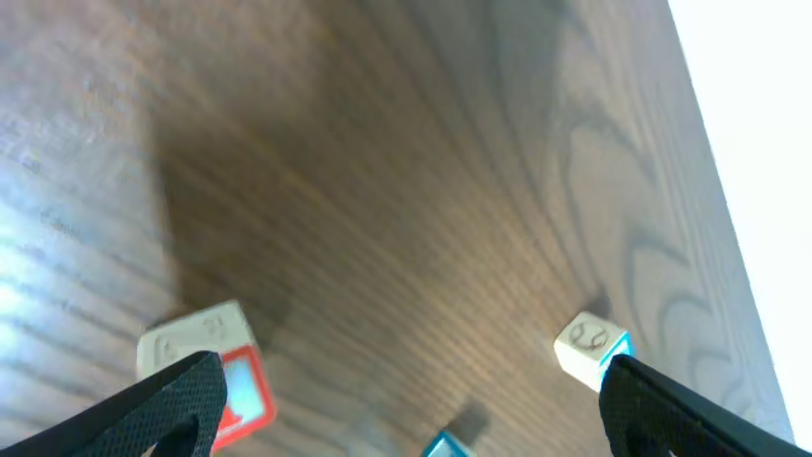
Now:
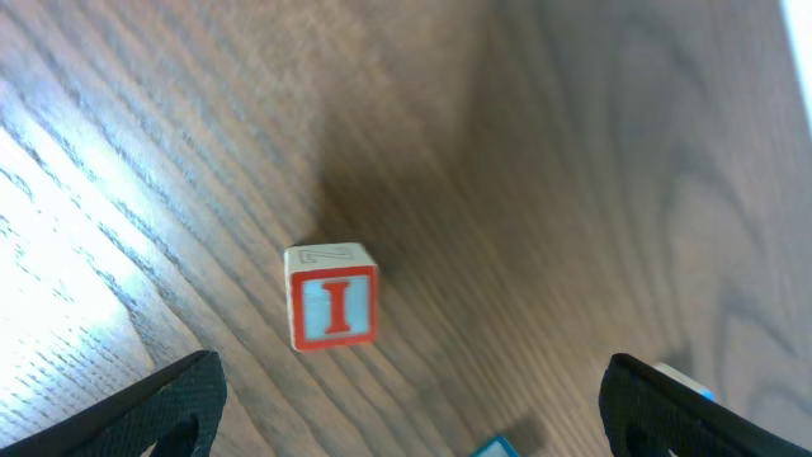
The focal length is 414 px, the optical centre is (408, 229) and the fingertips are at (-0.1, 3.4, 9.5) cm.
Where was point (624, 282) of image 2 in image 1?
[537, 249]
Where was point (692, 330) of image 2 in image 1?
[604, 274]
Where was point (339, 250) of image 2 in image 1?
[207, 326]
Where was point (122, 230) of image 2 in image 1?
out of view
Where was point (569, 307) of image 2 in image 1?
[487, 291]
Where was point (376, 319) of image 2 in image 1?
[270, 396]
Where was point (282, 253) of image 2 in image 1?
[135, 347]
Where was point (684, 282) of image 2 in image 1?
[591, 232]
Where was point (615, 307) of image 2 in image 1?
[532, 276]
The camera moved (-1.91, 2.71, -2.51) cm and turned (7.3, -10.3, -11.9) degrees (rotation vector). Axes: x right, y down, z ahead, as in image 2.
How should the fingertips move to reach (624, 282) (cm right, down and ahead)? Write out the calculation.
In image 1: (537, 249)
Lens distortion: small
Corrected for the turn = (537, 249) rotated by (-7.3, 10.3, 11.9) degrees = (614, 343)
Disparity in y = 343 - 282 = 61 px
Pixels from centre = 343 - 229 = 114 px
Depth = (focal length · move down - pixels from centre · move ahead) / disparity = (414 · 2.71 - 114 · (-2.51)) / 61 = (1121.94 - (-286.14)) / 61 = 1408.08 / 61 = 23.1 cm
Right of the camera ≈ 12.2 cm
Down from the camera ≈ 3.0 cm
Offset = (right, down, depth) - fingertips = (12.2, 3.0, 23.1) - (-0.1, 3.4, 9.5) = (12.3, -0.4, 13.6) cm
If I closed now, would that point be between the fingertips? no
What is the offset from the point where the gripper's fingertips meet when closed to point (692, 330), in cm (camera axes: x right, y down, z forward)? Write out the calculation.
In image 1: (604, 274)
Lens distortion: small
Corrected for the turn = (604, 274) rotated by (-7.3, 10.3, 11.9) degrees = (690, 390)
Disparity in y = 390 - 330 = 60 px
Pixels from centre = 390 - 229 = 161 px
Depth = (focal length · move down - pixels from centre · move ahead) / disparity = (414 · 2.71 - 161 · (-2.51)) / 60 = (1121.94 - (-404.11)) / 60 = 1526.05 / 60 = 25.4 cm
Right of the camera ≈ 17.7 cm
Down from the camera ≈ 6.3 cm
Offset = (right, down, depth) - fingertips = (17.7, 6.3, 25.4) - (-0.1, 3.4, 9.5) = (17.8, 2.9, 15.9) cm
If I closed now, would that point be between the fingertips? no
